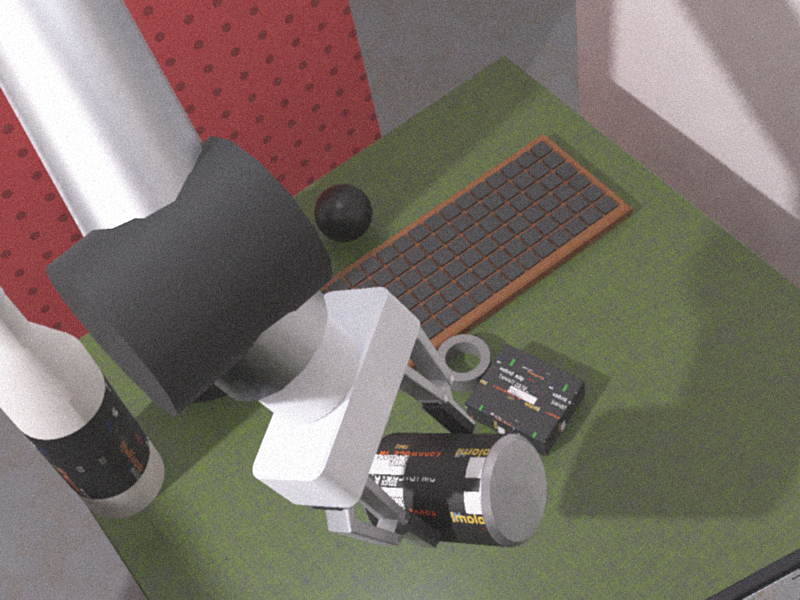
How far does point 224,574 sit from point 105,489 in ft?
0.400

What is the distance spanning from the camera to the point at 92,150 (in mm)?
614

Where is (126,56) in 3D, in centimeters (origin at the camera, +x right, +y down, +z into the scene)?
(-14.4, -12.8, 62.6)

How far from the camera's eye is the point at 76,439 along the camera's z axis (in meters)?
0.923

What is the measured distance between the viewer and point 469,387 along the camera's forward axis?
1.050 m

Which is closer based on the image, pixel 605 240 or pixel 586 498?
pixel 586 498

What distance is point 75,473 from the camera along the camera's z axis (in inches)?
37.94

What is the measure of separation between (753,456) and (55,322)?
1022 millimetres

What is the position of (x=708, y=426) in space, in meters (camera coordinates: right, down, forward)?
(0.260, 0.107, 1.002)

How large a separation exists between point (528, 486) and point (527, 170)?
45.3 cm

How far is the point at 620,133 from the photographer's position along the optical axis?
4.628 ft

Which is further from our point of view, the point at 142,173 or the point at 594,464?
the point at 594,464

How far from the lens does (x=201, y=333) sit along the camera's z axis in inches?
23.78

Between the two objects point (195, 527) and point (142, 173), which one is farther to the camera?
point (195, 527)

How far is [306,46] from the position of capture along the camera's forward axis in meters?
1.608

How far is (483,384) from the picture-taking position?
3.366 ft

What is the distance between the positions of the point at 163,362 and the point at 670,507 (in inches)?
20.50
